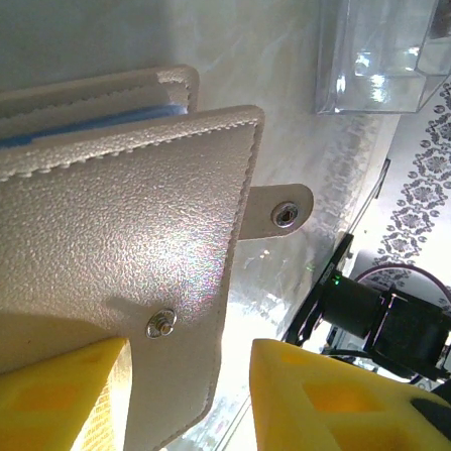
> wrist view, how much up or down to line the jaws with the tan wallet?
Up 4.0 cm
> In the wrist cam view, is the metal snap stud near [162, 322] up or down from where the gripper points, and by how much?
Up 0.7 cm
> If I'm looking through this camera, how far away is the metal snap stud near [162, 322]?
9.4 cm
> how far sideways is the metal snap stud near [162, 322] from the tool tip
Left 0.6 cm
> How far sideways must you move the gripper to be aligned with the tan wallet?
Left 2.6 cm
